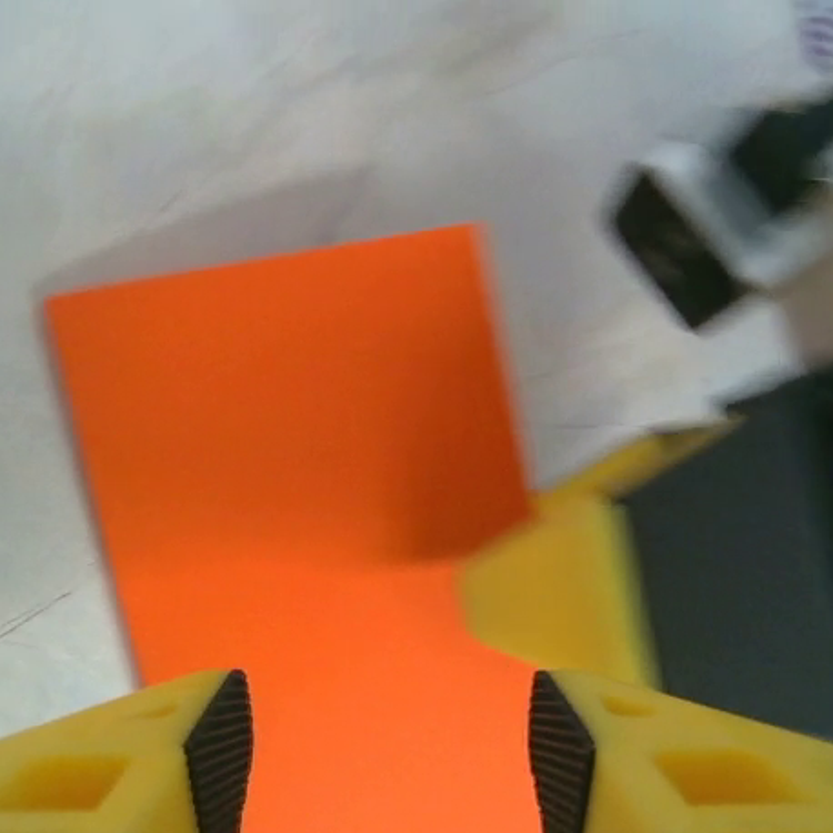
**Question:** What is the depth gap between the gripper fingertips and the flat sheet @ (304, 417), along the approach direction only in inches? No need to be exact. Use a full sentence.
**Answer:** The approach-axis offset between the TCP and the flat sheet @ (304, 417) is 3 inches.

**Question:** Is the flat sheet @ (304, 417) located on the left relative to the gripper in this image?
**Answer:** Yes.

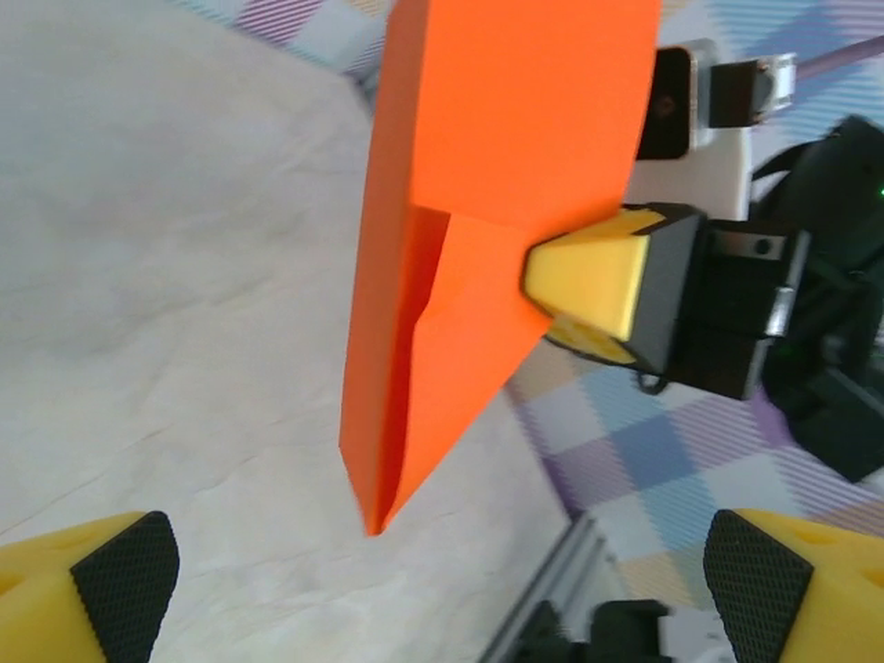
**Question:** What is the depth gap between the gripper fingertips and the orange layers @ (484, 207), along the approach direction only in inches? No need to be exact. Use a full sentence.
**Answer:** The approach-axis offset between the TCP and the orange layers @ (484, 207) is 3 inches.

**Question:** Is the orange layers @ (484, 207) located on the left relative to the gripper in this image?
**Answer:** No.

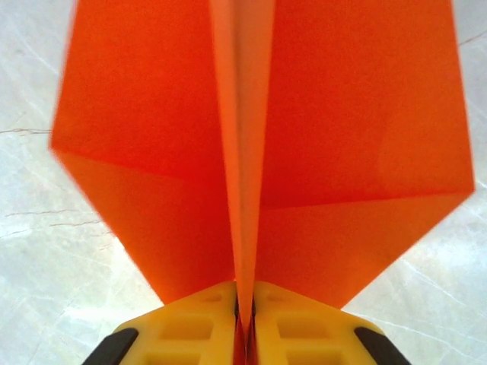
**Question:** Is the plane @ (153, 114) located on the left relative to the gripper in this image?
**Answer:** Yes.

